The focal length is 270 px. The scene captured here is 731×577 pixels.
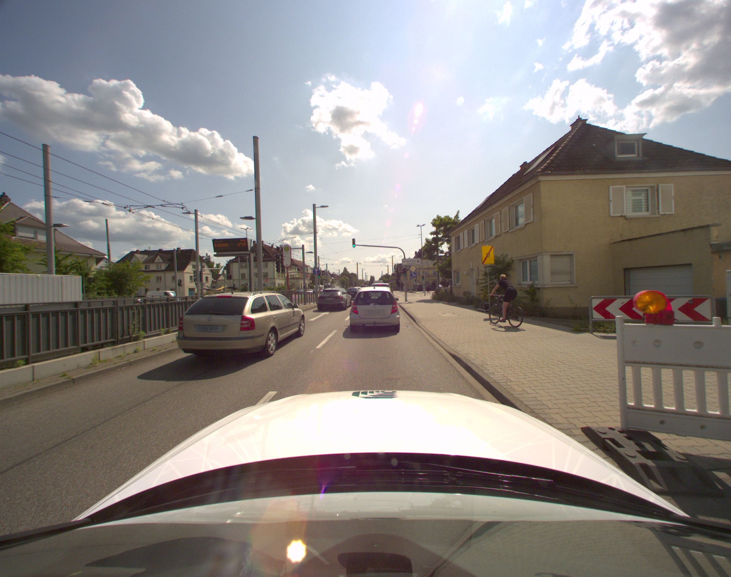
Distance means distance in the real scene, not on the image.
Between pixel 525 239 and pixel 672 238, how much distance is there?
4870mm

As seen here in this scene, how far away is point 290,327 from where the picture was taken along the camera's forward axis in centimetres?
762

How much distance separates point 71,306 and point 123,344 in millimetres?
1203

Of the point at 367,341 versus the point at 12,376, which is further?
the point at 367,341

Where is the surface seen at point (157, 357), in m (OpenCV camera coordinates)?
(-4.67, 1.52, 6.00)

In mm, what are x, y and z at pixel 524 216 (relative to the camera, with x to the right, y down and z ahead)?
(7422, -3357, 13172)

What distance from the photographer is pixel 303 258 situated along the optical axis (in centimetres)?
2070

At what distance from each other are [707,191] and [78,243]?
2010 inches

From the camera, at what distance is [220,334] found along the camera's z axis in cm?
504

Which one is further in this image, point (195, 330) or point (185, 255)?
point (185, 255)

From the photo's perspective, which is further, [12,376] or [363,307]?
[363,307]

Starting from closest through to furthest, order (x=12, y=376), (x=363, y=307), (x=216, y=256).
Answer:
(x=12, y=376) → (x=363, y=307) → (x=216, y=256)

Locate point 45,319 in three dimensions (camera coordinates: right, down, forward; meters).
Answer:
(-5.46, 0.54, 4.59)

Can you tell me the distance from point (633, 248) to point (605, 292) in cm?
208

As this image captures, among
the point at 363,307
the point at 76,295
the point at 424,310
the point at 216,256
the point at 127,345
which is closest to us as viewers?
the point at 76,295

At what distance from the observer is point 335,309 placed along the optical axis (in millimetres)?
18602

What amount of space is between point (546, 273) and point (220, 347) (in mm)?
12811

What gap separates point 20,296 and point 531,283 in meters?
15.7

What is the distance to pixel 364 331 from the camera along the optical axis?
374 inches

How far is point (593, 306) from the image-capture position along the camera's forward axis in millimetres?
7107

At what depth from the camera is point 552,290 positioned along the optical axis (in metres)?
12.1

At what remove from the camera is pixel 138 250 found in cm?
7383

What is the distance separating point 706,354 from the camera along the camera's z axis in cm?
231
